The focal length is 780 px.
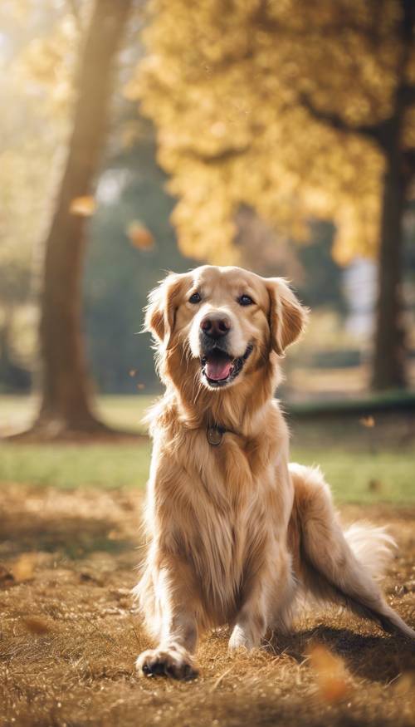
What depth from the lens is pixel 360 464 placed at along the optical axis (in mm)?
9609

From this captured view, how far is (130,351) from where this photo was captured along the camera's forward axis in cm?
3600

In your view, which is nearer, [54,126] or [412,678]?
[412,678]

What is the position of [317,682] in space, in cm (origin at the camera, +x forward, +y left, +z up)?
(242, -34, -99)

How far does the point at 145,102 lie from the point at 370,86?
466 centimetres

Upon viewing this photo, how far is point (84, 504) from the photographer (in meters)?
7.14

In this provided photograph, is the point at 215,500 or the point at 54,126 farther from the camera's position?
the point at 54,126

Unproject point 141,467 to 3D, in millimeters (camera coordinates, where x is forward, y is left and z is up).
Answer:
(9531, 807, -1269)

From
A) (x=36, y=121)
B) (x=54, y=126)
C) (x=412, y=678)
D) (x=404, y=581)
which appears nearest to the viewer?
(x=412, y=678)

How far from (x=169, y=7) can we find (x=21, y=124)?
19867 millimetres

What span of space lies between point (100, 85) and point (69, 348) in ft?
14.0

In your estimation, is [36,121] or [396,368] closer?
[396,368]

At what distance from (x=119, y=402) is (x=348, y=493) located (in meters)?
18.6

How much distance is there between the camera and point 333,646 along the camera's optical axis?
302 centimetres

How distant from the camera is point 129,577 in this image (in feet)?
14.8

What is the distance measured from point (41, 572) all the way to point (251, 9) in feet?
42.3

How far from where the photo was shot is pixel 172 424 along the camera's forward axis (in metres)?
3.45

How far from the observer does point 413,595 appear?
382cm

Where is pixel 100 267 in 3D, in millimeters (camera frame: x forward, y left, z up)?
(35312, 4872, 4364)

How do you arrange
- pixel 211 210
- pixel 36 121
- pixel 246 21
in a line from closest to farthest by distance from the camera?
pixel 246 21 < pixel 211 210 < pixel 36 121

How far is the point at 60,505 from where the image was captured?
708 centimetres

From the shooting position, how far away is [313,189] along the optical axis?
17.7 meters

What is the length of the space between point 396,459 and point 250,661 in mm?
7690
